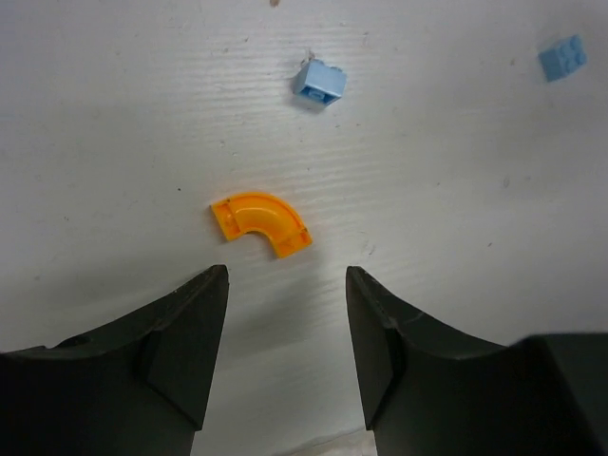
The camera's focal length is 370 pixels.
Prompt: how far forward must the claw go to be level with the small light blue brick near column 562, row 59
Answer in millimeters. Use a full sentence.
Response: Counting only the direction the gripper points, the small light blue brick near column 562, row 59 is ahead of the jaw tips by 103 millimeters.

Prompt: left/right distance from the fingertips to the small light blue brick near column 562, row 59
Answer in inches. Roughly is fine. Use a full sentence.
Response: Seen from the wrist camera, the small light blue brick near column 562, row 59 is offset from the fingertips by 5 inches to the right.

